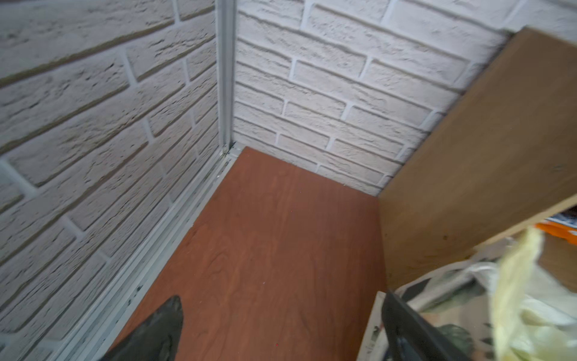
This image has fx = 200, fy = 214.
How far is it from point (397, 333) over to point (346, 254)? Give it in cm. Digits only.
41

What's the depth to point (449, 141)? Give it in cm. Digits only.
39

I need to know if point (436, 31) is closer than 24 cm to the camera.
nope

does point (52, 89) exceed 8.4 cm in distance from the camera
yep

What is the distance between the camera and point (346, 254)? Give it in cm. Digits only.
47

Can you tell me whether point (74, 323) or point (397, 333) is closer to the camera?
point (397, 333)

